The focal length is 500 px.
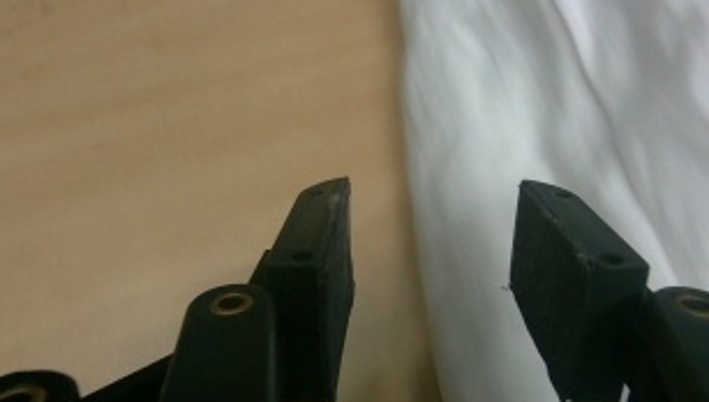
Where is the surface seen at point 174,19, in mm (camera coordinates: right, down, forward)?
(-76, -77, 216)

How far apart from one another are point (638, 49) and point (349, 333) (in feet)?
0.522

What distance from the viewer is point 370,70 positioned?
0.196 meters

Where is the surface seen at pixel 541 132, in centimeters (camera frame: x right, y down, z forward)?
(6.8, -2.5, 17.8)

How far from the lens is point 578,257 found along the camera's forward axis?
74mm

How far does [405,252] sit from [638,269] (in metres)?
0.088

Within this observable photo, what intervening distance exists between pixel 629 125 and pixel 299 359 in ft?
0.501

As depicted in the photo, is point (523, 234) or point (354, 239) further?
point (354, 239)

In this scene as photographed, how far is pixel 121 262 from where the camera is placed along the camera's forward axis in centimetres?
15.5

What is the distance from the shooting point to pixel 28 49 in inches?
8.23

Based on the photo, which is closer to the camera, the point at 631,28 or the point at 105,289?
the point at 105,289

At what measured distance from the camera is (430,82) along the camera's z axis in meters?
0.190

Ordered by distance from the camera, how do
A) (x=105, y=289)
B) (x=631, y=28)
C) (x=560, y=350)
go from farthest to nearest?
(x=631, y=28) → (x=105, y=289) → (x=560, y=350)

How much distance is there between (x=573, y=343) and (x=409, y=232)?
0.085 meters

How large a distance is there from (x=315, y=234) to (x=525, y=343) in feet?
0.267

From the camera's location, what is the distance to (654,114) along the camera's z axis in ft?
0.573

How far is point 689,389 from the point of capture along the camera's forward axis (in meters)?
0.054

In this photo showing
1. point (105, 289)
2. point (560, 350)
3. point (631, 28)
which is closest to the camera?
point (560, 350)

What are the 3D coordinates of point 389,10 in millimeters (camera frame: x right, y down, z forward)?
(15, -82, 215)

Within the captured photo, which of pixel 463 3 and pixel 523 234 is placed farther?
pixel 463 3

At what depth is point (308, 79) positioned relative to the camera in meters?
0.194

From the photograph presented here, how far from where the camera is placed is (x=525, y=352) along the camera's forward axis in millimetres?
134

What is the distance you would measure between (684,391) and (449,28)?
0.176m
